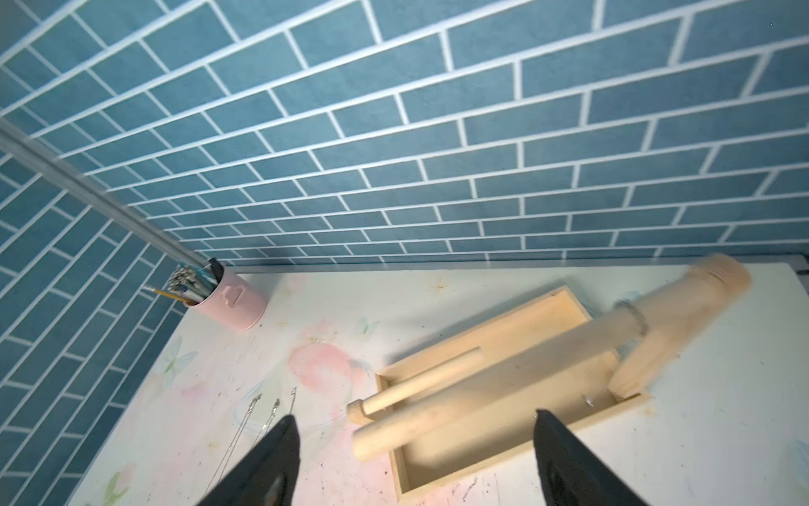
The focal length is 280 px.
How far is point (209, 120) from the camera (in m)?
0.402
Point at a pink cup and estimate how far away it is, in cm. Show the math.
Location: (234, 304)
Edge pixels: (212, 292), (253, 325)
Size in the image = sqrt((253 - 212)^2 + (325 - 292)^2) = 53 px
Physical size ≈ 10.8 cm
Distance from the camera = focal length * physical size / size in the image = 280 * 10.8 / 53 = 57.1 cm
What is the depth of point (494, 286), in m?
0.482
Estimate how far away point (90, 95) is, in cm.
41.1
